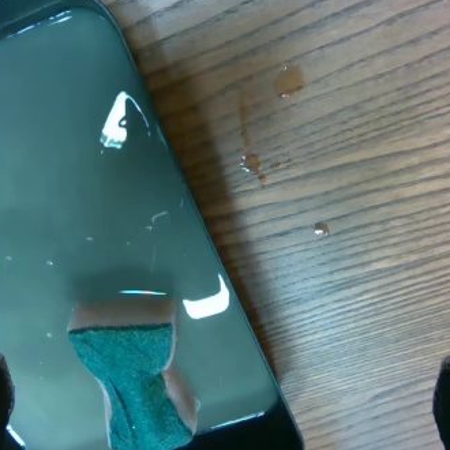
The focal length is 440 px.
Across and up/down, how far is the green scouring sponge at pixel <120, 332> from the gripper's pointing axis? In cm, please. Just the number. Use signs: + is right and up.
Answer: (-5.0, -7.2)
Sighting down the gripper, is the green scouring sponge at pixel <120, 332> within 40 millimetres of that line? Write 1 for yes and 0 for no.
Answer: 0
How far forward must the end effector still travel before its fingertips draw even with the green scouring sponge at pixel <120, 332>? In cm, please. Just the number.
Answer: 10.3
